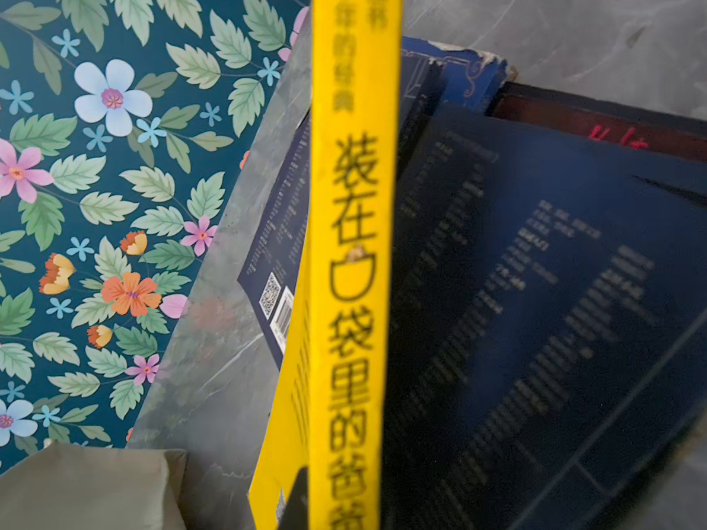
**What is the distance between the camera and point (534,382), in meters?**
Roughly 0.126 m.

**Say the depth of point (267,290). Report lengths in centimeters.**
Roughly 26.5 cm.

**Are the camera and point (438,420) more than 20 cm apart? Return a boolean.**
False

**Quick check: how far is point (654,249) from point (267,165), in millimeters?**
Roughly 413 mm.

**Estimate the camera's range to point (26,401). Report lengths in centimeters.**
Roughly 60.1 cm.

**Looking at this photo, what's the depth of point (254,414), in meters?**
Roughly 0.351 m.

